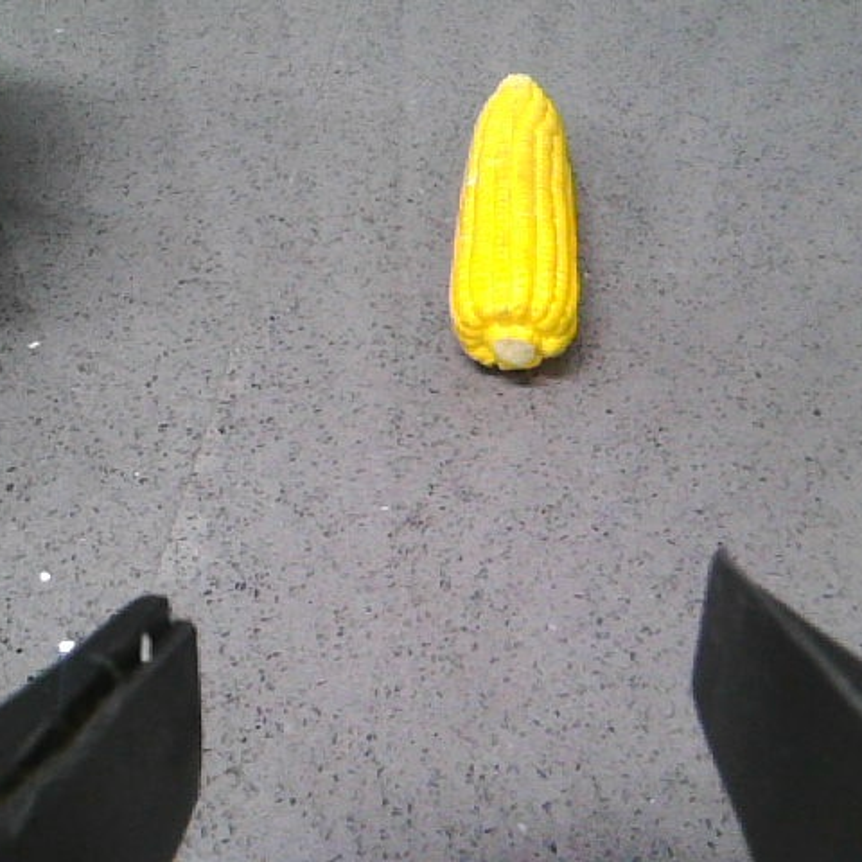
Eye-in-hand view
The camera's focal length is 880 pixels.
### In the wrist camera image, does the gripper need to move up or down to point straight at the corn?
up

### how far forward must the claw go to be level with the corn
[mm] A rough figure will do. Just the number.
250

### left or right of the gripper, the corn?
right

